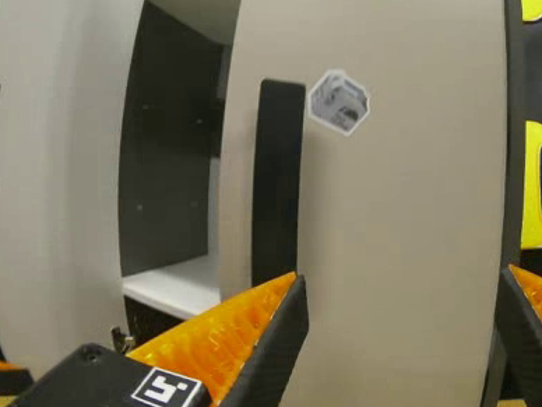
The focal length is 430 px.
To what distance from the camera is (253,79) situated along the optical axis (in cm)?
32.4

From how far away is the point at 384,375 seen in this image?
371 mm

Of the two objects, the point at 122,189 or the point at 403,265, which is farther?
the point at 122,189

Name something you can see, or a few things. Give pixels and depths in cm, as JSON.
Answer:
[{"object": "handle", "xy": [277, 182], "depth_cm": 32.6}]

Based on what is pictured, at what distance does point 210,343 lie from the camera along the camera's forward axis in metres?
0.117

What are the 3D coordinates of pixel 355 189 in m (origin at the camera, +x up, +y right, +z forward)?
(0.013, 0.069, 0.341)

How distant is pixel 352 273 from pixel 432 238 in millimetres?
77

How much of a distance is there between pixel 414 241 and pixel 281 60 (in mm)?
203

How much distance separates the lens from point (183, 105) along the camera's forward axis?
733mm

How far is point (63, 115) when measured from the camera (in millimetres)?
474

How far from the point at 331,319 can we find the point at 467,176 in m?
0.187

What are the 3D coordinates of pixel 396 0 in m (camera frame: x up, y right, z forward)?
(0.196, 0.100, 0.312)

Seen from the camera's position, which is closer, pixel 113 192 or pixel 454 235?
pixel 454 235

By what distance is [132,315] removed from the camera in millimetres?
634

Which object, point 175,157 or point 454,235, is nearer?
point 454,235

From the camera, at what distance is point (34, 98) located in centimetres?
42.1

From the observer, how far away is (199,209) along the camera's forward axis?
834 mm

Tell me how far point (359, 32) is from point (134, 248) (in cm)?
51.0
